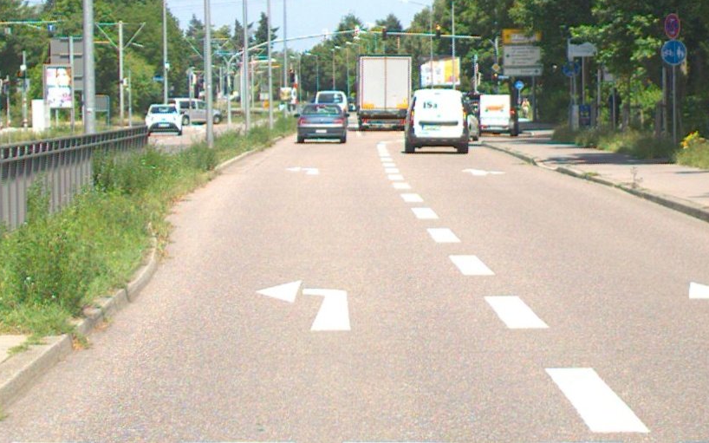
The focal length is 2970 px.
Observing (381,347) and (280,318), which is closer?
(381,347)

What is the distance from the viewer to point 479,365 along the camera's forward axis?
16.7 meters

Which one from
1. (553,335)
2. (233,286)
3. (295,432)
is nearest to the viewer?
(295,432)

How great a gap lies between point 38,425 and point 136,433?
1.97ft

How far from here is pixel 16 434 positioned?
43.5ft

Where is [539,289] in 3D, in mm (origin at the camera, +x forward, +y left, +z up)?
(23244, -1447, -529)

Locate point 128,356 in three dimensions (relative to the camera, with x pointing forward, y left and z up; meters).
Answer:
(17.18, 1.31, -0.77)

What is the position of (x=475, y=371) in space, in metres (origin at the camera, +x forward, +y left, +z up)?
(16.32, -0.66, -0.82)

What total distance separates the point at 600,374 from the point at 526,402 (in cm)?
148

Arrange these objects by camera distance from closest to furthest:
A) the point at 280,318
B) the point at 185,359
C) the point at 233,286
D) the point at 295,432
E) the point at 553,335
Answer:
the point at 295,432
the point at 185,359
the point at 553,335
the point at 280,318
the point at 233,286

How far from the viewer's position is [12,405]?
13641 mm

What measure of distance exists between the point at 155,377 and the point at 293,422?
2380 millimetres

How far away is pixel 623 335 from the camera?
61.6ft

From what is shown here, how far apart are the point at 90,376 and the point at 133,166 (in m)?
21.9

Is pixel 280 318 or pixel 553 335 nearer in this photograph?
pixel 553 335

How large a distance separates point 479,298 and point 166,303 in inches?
94.6

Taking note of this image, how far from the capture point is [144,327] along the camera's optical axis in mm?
19256

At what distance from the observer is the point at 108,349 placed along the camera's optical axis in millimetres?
17576

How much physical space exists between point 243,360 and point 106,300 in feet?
6.48

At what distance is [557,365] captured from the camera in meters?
16.7

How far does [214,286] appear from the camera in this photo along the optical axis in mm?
23532

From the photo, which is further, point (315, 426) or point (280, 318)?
point (280, 318)

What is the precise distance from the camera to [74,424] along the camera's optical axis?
13627 millimetres
